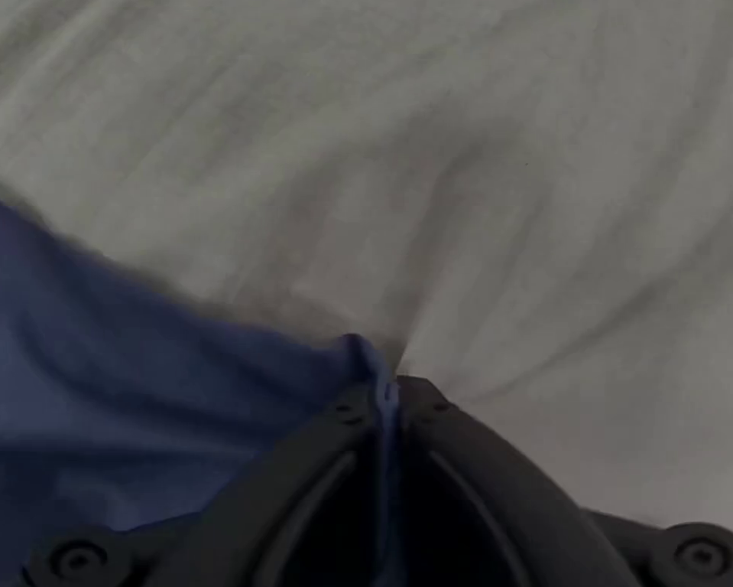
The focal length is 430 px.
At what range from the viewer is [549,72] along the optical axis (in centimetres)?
13.3

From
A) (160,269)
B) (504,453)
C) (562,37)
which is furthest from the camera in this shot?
(562,37)

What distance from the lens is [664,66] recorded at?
5.52 inches

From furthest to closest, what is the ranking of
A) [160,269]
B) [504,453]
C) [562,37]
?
1. [562,37]
2. [160,269]
3. [504,453]

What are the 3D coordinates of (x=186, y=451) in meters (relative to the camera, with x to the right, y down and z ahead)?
(-0.055, 0.051, 0.123)

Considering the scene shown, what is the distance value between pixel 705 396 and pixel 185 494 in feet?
0.56

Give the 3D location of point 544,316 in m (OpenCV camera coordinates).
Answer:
(0.050, 0.008, 0.118)

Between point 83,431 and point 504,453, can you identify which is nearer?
point 504,453

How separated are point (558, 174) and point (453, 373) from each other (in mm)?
71

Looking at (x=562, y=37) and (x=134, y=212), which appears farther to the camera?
(x=562, y=37)

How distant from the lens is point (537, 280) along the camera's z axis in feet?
0.39

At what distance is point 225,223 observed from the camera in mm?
116

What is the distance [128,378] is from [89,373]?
1.5 centimetres

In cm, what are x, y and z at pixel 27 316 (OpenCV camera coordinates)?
(-11.1, 1.3, 11.6)

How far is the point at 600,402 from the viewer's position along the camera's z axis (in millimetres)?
115

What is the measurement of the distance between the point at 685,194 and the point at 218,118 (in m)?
0.17

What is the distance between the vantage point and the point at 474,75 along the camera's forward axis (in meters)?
0.13

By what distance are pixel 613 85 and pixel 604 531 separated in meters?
0.15

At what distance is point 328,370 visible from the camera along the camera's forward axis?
0.383ft

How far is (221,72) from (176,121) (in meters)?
0.02

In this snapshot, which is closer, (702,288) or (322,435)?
(322,435)

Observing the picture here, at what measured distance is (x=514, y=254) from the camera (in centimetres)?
12.0

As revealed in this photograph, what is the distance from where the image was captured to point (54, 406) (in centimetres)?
11.9
